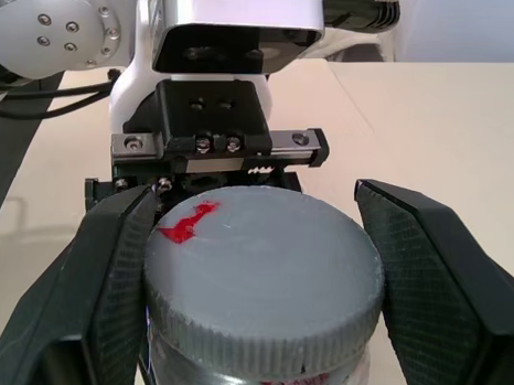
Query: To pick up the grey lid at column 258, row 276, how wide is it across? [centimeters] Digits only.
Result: 4.3
